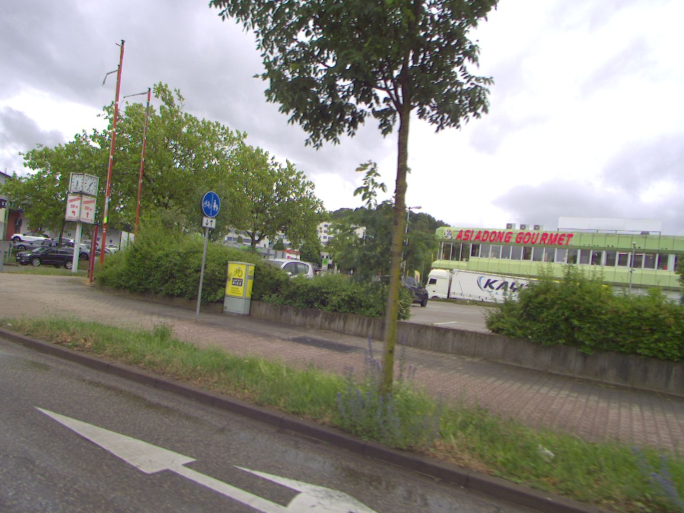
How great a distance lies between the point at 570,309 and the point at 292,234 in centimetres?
3408

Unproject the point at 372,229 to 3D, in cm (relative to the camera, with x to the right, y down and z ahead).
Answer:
(35, -30, 572)

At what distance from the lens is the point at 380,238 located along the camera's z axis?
19.7ft

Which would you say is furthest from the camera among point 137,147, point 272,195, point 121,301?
point 272,195

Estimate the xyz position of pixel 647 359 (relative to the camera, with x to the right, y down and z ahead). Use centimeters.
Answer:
(568, 186, 940)

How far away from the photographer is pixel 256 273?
1404 centimetres

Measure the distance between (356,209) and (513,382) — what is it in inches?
187

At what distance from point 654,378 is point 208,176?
2720 centimetres

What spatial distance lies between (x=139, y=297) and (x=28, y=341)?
27.3 feet

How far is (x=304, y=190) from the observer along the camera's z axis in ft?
143

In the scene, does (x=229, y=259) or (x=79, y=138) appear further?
(x=79, y=138)

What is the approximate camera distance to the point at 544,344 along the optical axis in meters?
10.2

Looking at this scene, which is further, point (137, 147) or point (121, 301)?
point (137, 147)

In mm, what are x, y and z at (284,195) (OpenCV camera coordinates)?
(-4969, -5020, 42569)

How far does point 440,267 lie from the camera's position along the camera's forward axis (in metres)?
58.2

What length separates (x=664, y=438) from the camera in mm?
6197

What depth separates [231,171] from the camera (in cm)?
3282

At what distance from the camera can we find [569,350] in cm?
1004

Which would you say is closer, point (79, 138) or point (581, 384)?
point (581, 384)

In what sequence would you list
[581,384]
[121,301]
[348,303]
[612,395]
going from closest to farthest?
1. [612,395]
2. [581,384]
3. [348,303]
4. [121,301]

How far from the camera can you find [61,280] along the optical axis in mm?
19198

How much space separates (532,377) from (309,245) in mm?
33735

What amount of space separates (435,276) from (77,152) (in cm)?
3643
